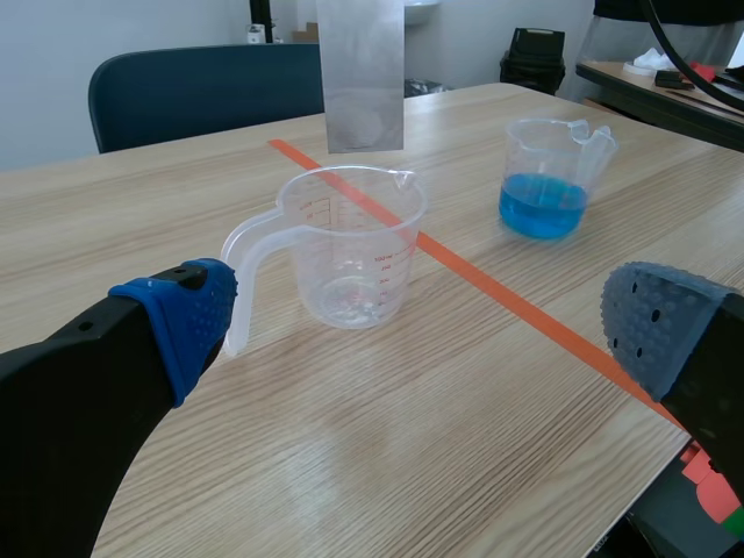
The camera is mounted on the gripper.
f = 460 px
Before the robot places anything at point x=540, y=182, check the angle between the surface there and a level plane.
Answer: 84 degrees
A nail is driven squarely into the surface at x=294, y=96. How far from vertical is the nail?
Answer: 63 degrees
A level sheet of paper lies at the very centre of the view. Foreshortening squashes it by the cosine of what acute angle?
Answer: 53 degrees
